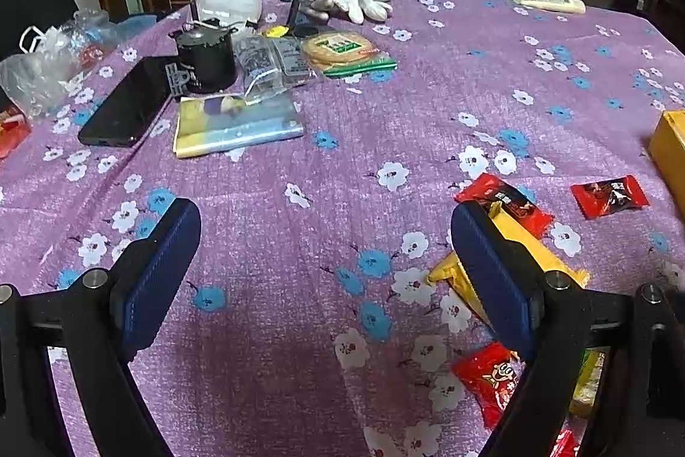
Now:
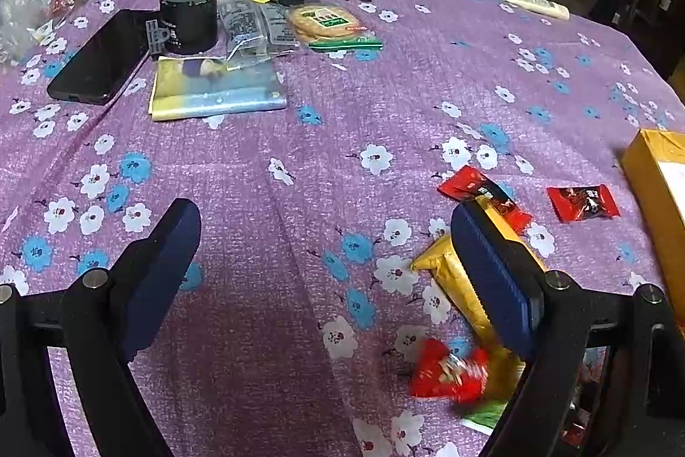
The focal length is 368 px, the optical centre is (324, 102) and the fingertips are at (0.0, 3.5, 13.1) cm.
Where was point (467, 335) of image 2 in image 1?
[489, 343]
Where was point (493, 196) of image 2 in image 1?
[511, 200]
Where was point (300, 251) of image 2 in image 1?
[314, 268]
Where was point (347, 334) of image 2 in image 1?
[359, 345]
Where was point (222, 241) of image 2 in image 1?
[244, 264]
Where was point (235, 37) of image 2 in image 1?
[251, 73]
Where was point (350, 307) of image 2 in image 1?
[364, 320]
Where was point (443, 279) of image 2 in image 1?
[461, 288]
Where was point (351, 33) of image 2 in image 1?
[365, 56]
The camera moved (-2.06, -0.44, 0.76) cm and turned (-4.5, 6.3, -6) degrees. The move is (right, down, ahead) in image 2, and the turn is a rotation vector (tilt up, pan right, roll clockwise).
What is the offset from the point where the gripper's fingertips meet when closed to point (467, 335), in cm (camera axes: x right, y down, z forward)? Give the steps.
Same point in image 1: (489, 343)
Lens distortion: large, but it mostly cancels out here
With the camera's turn undone = (489, 343) rotated by (4.5, -6.3, 6) degrees = (414, 308)
Disparity in x = 414 - 467 = -53 px
Pixels from centre = 414 - 324 = 90 px
Depth = (focal length * move right - pixels from centre * move ahead) / disparity = (368 * (-2.06) - 90 * 0.76) / (-53) = (-758.08 - 68.4) / (-53) = -826.48 / (-53) = 15.6 cm
Right of the camera ≈ 7.6 cm
Down from the camera ≈ 12.4 cm
Offset = (right, down, depth) - fingertips = (7.6, 12.4, 15.6) - (0.0, 3.5, 13.1) = (7.6, 8.9, 2.5) cm
If I closed now, would that point be between the fingertips? no
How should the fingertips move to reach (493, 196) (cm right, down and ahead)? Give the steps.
Same point in image 1: (511, 200)
Lens distortion: too large to triangulate
Estimated depth ≈ 22.1 cm
Right of the camera ≈ 11.2 cm
Down from the camera ≈ 6.2 cm
Offset = (right, down, depth) - fingertips = (11.2, 6.2, 22.1) - (0.0, 3.5, 13.1) = (11.2, 2.7, 9.0) cm
If I closed now, would that point be between the fingertips? no
